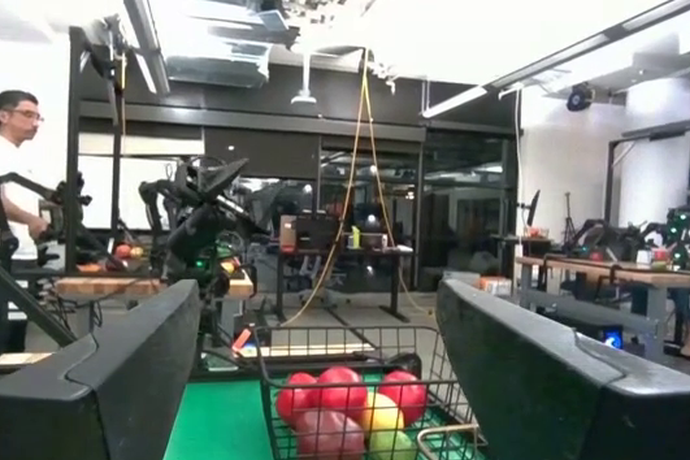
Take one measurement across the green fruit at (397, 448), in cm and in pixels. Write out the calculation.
Physical size: about 5.3 cm
Endpoints: (369, 448), (416, 448)
Size in the image = 416 - 369 = 47 px
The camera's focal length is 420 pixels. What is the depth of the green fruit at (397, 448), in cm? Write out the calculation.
Distance from the camera = focal length * physical size / size in the image = 420 * 5.3 / 47 = 47.4 cm
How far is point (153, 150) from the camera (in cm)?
329.4
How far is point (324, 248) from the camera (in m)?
3.92
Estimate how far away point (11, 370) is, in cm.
69.0
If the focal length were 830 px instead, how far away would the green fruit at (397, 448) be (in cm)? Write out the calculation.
Distance from the camera = focal length * physical size / size in the image = 830 * 5.3 / 47 = 93.6 cm
